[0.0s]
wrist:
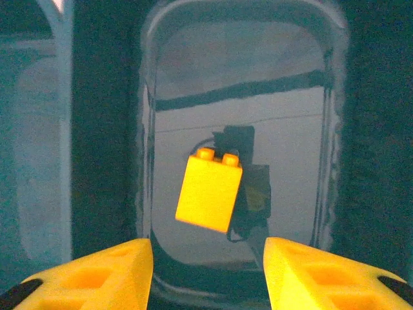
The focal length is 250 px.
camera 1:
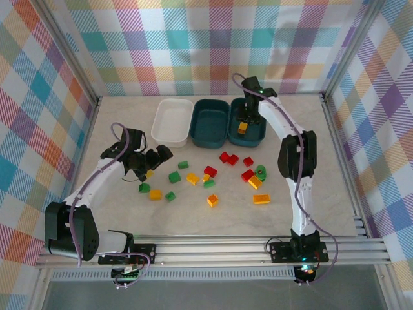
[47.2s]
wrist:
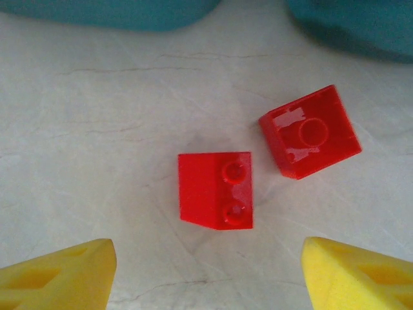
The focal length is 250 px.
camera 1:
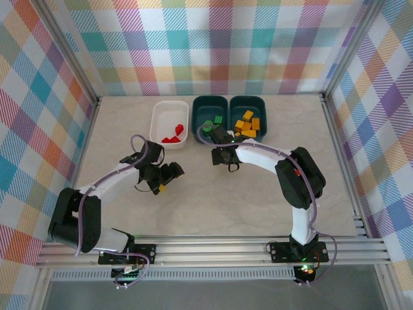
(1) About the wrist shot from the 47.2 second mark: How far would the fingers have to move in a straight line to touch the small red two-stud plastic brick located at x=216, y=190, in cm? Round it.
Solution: approx. 2 cm
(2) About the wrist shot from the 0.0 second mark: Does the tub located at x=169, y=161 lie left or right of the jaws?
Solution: left
